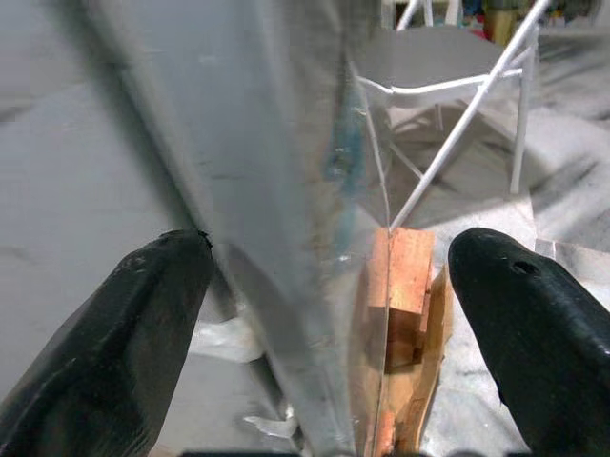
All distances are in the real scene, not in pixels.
Straight-line distance, pixel <427, 407> to pixel <173, 100>?
Looks like 75.9 cm.
what is distance of pixel <132, 296> to the camera
About 6.7 cm from the camera.
Pixel <136, 273> vs pixel <173, 100>, which is nearer the lens?
The nearer one is pixel <136, 273>.
